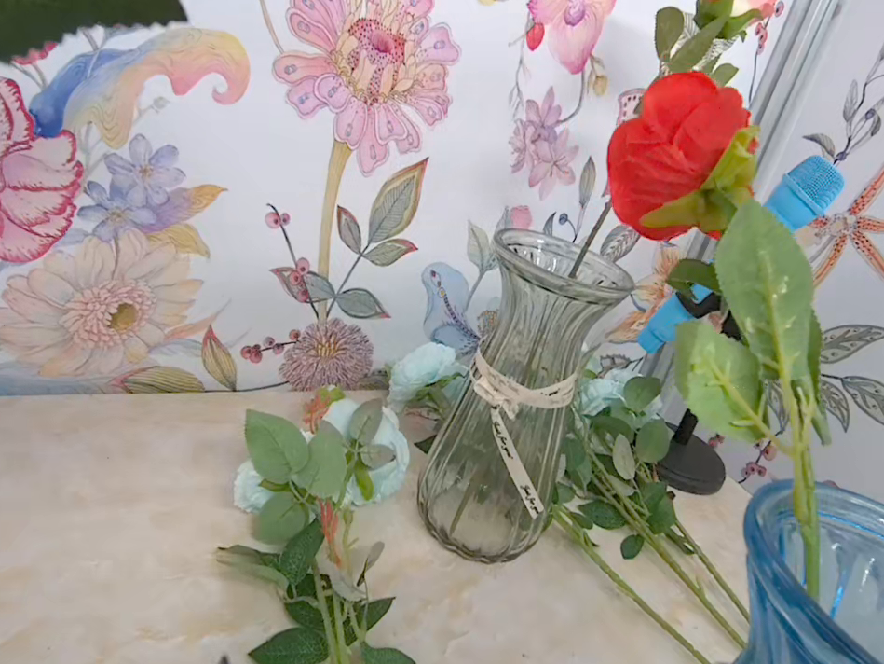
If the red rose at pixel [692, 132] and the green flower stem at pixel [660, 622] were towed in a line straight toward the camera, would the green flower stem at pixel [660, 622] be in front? no
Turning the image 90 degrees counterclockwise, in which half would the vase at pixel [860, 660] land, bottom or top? top
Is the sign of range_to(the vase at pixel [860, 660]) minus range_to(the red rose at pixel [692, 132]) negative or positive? negative
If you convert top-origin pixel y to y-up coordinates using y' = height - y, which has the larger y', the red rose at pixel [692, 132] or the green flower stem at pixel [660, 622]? the red rose
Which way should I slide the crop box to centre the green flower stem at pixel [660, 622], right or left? right
